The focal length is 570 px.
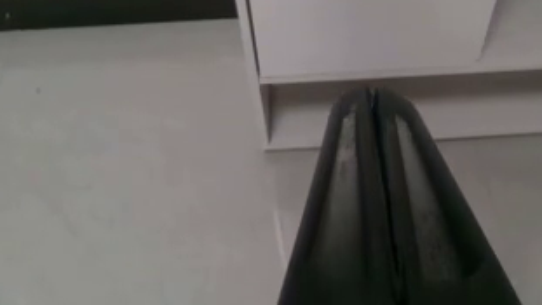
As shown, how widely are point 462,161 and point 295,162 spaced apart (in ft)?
0.600

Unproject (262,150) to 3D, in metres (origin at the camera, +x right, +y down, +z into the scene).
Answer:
(-0.010, -0.002, 0.637)

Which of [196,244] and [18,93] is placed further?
[18,93]

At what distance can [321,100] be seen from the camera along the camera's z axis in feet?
2.109

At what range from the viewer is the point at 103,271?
57.1cm

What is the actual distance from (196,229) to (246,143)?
0.371 feet

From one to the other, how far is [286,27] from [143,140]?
25.6 cm

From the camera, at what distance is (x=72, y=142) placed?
2.177 ft

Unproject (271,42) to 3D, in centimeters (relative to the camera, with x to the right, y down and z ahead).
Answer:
(-0.1, -9.4, 48.9)

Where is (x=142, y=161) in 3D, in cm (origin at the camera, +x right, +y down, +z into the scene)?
(-14.1, 0.9, 64.2)

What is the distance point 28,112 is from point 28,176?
9.2 cm

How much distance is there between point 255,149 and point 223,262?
13.5 centimetres

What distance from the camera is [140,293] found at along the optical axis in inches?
21.84

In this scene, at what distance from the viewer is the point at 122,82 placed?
707 mm

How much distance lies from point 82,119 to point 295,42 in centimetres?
30.9

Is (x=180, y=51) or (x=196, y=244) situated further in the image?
(x=180, y=51)

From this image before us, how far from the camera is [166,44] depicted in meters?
0.736

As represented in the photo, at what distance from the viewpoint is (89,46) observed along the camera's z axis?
0.744 meters

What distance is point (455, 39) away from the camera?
49.1cm

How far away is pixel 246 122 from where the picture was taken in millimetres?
661
